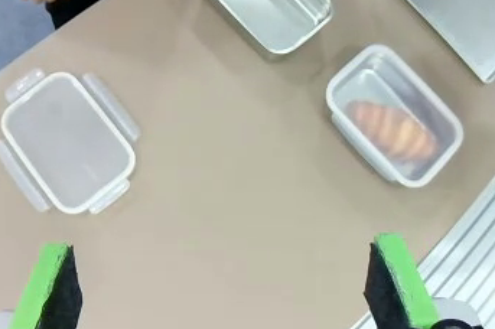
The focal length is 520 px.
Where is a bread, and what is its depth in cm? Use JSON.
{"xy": [388, 127], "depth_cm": 70.4}
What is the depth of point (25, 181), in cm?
67.9
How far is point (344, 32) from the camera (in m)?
0.790
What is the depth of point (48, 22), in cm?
169.9
